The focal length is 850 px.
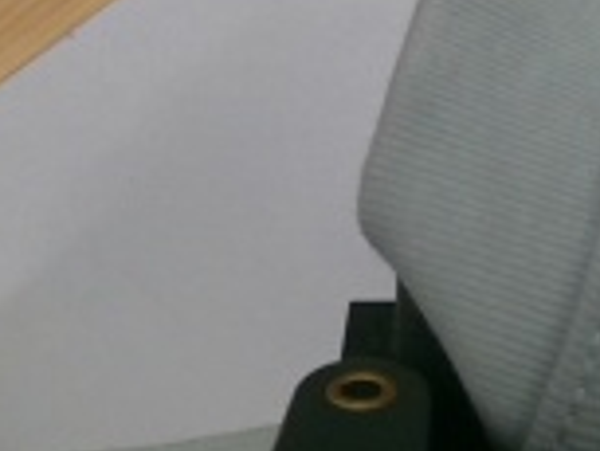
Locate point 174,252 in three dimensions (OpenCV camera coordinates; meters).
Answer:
(-0.050, 0.011, 0.359)

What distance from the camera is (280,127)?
1.201 feet

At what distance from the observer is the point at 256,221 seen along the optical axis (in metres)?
0.357

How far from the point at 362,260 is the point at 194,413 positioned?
8.9 centimetres

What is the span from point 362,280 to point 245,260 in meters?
0.049

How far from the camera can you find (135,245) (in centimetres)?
36.2

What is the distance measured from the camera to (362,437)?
0.230ft

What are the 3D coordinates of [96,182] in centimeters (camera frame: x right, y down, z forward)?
(-8.4, -1.8, 37.3)

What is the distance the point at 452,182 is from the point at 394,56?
0.295 meters

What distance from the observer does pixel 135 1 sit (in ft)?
1.291

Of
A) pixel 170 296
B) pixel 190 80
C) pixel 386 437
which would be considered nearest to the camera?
pixel 386 437

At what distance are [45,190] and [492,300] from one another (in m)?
0.323

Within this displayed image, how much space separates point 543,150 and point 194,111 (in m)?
0.307

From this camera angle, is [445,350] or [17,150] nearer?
[445,350]

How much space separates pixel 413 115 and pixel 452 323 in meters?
0.021

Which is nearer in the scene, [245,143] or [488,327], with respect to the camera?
[488,327]

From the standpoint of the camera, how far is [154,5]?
1.285 feet

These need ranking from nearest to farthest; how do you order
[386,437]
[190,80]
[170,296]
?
[386,437], [170,296], [190,80]

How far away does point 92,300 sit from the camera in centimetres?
35.9

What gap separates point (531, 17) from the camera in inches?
3.13

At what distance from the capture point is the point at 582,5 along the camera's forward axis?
0.079 metres

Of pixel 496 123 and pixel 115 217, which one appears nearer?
pixel 496 123

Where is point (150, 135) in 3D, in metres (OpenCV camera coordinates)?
(-0.062, -0.039, 0.375)
